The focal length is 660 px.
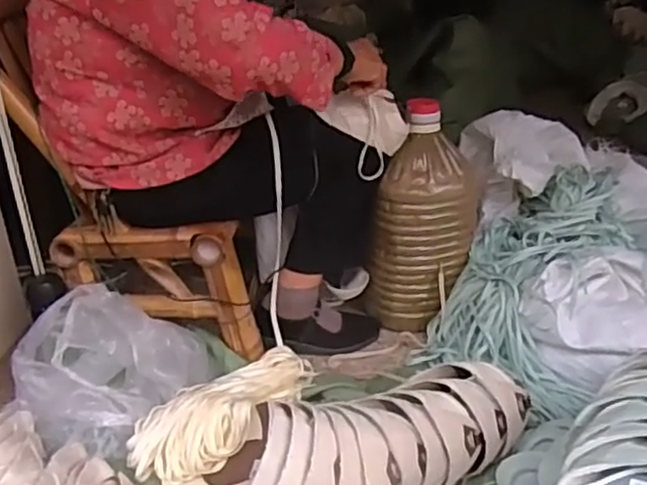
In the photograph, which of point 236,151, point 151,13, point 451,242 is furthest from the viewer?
point 451,242

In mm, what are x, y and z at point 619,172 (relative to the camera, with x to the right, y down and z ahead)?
(547, -129, 1240)

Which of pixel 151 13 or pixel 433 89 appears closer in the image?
pixel 151 13

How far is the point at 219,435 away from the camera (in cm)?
91.7

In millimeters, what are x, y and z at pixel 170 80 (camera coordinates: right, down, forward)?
(-216, -229, 937)

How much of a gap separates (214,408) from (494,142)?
76.5cm

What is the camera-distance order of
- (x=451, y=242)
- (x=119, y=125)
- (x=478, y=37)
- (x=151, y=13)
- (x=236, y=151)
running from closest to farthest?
1. (x=151, y=13)
2. (x=119, y=125)
3. (x=236, y=151)
4. (x=451, y=242)
5. (x=478, y=37)

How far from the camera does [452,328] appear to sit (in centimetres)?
116.9

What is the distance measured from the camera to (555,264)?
108.6 centimetres

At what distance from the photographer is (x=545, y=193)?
1.28 meters

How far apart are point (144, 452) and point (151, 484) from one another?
0.04 meters

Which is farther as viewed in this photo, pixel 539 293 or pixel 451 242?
pixel 451 242

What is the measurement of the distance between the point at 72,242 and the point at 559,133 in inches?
37.38

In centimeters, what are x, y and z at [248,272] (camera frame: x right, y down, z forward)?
(-13.8, 5.6, 123.0)

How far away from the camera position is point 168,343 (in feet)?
3.40

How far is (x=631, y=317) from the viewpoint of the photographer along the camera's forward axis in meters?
1.03

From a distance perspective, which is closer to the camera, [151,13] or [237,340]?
[151,13]

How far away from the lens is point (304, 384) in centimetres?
108.2

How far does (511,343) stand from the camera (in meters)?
1.08

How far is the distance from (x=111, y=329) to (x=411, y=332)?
545mm

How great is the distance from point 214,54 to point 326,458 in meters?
0.51

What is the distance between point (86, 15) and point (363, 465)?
684mm

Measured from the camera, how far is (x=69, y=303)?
3.343 feet
